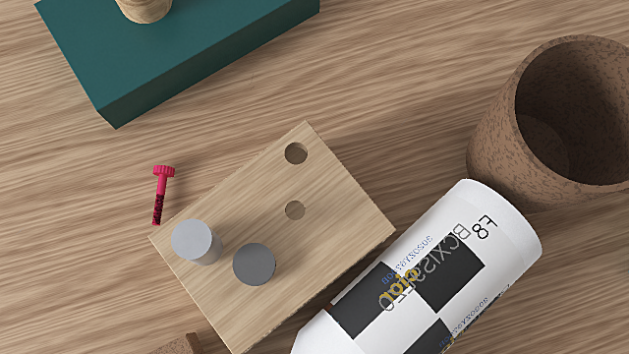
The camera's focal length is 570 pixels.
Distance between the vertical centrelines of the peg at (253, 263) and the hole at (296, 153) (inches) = 2.8
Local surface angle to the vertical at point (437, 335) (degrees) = 53
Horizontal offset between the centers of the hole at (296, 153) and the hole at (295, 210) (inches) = 1.4
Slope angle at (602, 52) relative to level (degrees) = 89
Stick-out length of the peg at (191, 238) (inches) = 1.6
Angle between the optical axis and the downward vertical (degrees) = 13
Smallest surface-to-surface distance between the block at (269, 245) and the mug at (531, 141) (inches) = 2.8
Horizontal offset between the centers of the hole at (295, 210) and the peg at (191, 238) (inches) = 2.2
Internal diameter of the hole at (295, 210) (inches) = 0.5
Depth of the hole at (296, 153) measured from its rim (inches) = 0.4
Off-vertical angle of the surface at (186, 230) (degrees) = 90
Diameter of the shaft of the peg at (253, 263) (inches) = 0.9
